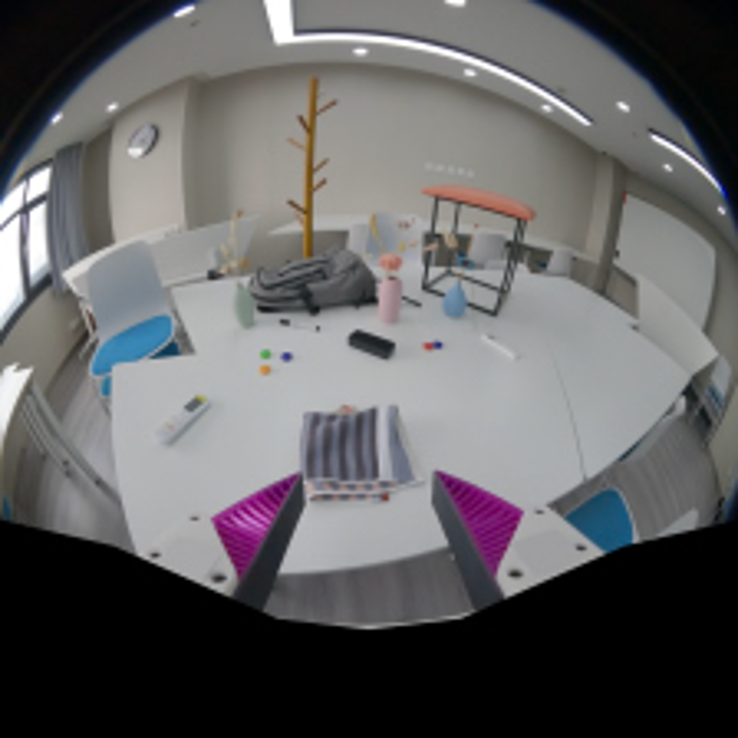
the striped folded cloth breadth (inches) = 7.9
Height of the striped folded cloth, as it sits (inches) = 1.6
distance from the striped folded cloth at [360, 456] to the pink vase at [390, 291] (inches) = 21.6
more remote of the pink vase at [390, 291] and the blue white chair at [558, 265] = blue white chair
